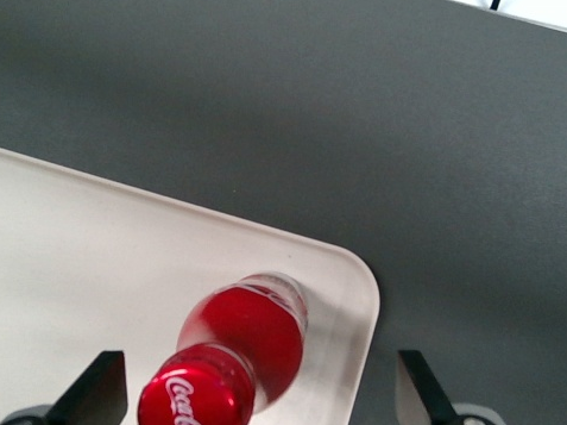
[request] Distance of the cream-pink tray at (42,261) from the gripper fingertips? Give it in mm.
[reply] 222
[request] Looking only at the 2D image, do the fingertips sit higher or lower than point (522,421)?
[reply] higher
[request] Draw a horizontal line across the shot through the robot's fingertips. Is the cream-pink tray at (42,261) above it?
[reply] yes
